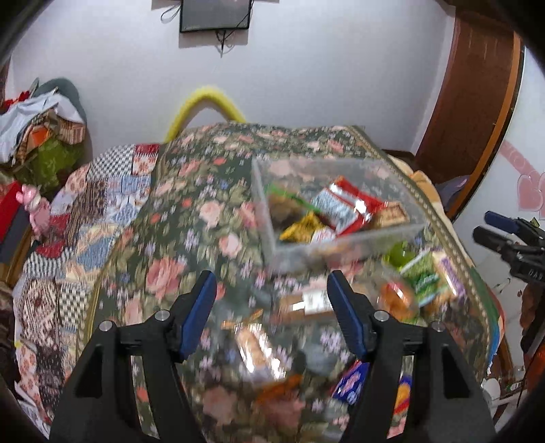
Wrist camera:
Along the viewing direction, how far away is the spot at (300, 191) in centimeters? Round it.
38 cm
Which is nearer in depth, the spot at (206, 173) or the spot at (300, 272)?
the spot at (300, 272)
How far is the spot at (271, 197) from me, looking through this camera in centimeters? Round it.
27 cm
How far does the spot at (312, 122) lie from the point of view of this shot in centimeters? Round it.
148 cm
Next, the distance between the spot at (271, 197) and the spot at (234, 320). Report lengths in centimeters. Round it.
16 cm
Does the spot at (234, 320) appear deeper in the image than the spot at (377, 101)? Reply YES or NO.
NO
